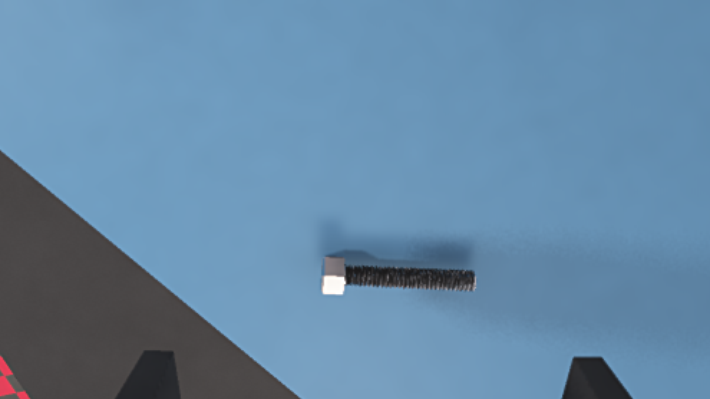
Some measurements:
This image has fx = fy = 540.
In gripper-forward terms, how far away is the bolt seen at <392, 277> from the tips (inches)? It's 2.3 inches.
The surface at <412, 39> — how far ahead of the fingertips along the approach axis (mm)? 67 millimeters along the approach axis.
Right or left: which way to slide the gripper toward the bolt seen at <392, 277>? The answer is right.
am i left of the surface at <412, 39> Yes
